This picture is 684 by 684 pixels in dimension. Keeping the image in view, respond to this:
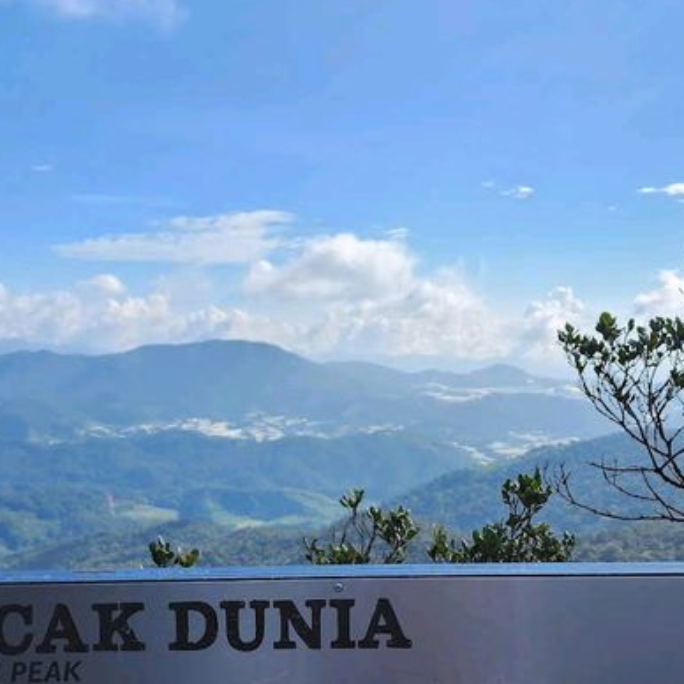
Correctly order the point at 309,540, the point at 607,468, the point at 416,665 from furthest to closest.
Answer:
1. the point at 607,468
2. the point at 309,540
3. the point at 416,665

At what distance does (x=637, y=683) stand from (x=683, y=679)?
3.6 inches

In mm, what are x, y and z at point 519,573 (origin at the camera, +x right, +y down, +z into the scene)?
(356, 466, 2098)

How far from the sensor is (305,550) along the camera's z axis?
7034 mm

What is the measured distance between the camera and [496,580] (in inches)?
82.1

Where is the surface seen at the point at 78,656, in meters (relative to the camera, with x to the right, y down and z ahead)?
(-0.53, 0.63, 2.12)

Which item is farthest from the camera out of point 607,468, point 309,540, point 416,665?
point 607,468

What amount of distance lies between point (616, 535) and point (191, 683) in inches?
1391

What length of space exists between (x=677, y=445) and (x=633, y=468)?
1.12 meters

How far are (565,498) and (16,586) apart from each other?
258 inches

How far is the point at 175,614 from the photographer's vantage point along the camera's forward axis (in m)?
2.12

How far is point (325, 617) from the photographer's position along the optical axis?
2.10 meters

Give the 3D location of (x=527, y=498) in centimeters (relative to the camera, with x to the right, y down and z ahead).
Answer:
(132, 110, 738)

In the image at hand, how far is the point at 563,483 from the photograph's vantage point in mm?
8327

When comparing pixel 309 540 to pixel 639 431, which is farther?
pixel 639 431

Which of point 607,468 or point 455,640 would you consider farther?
point 607,468

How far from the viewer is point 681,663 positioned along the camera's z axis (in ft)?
6.75

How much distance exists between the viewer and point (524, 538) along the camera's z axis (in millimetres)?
7265

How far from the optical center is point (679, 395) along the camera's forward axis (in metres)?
8.24

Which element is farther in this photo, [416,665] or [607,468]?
[607,468]

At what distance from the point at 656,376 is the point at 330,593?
6.65 m

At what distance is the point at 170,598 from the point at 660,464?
21.8ft

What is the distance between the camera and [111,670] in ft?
6.92
